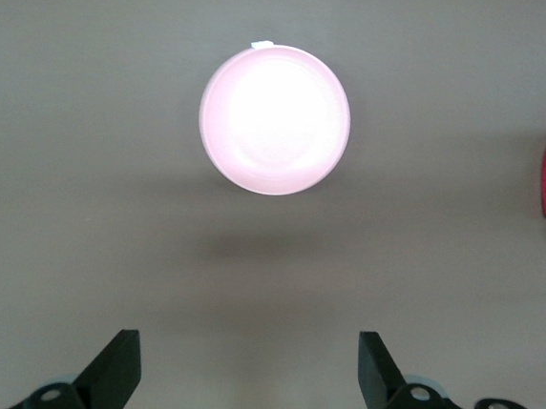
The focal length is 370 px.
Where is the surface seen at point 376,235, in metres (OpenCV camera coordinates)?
(0.158, 0.048, 0.566)

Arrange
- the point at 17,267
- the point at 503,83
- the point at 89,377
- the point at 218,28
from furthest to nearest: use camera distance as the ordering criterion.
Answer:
1. the point at 17,267
2. the point at 503,83
3. the point at 218,28
4. the point at 89,377

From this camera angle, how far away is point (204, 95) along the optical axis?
0.504 m

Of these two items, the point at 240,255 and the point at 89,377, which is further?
the point at 240,255

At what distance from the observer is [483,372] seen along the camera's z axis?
638 mm

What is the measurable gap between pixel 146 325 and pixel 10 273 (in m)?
0.218

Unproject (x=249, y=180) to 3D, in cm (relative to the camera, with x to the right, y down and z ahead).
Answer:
(-3.3, -3.4, 52.0)

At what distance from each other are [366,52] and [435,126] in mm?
145

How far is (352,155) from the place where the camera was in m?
0.533

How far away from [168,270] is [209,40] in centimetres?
33.8

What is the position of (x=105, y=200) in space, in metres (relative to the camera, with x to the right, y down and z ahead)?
(-0.244, -0.006, 0.537)

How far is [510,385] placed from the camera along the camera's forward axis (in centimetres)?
64.8

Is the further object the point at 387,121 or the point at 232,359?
the point at 232,359

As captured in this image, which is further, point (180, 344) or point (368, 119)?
point (180, 344)

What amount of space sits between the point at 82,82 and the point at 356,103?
0.375 m

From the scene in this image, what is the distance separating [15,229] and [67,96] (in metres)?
0.214

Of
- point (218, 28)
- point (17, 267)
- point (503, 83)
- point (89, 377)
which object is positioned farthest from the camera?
point (17, 267)

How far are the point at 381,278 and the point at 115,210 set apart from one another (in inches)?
16.52

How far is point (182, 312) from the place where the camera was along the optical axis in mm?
588

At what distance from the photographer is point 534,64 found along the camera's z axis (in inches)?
20.03

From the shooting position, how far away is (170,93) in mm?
502

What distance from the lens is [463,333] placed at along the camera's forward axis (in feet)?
2.023

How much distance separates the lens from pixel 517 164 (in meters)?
0.546
